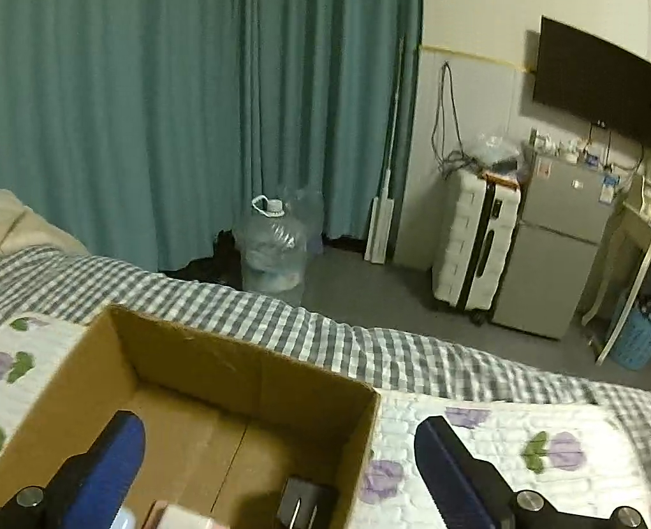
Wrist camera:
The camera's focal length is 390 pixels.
does the open cardboard box at [243, 347] sit further than 0.61 m away from the lens
No.
Let me know the depth of the spot at pixel [328, 105].
1.97 m.
